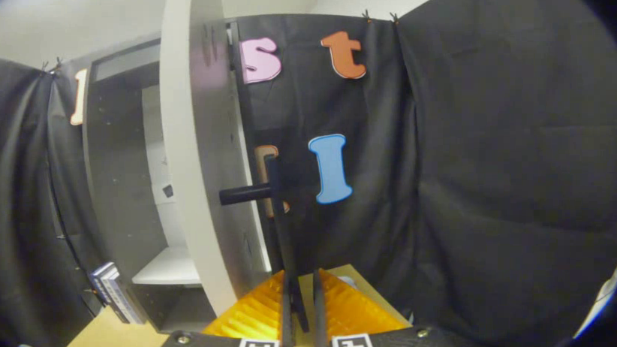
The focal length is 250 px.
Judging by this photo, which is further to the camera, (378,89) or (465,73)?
(378,89)

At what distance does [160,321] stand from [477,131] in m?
1.071

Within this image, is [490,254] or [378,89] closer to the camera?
[490,254]

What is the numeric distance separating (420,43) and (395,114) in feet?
1.075

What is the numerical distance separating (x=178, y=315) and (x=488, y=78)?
115.6cm

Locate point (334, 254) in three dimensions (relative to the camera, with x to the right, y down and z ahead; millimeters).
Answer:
(93, 326, 822)

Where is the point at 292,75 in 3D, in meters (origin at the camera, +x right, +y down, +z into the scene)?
(-0.050, -0.365, 0.739)

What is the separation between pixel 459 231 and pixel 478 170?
0.789ft

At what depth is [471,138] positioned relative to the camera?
2.005 feet

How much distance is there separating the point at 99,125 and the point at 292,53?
2.072 feet

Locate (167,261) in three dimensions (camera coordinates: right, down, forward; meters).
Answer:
(-0.373, 0.269, 0.538)

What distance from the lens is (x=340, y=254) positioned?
0.825 meters

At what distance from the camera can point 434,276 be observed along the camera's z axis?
0.799 meters

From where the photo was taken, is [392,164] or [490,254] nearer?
[490,254]

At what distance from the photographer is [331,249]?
2.687 feet

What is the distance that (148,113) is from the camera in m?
0.663

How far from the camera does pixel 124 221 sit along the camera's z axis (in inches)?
18.33

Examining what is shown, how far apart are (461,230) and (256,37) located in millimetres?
1010

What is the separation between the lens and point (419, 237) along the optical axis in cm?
86.8

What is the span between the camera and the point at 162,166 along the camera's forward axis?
68.1 cm

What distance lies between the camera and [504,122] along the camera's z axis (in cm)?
48.7
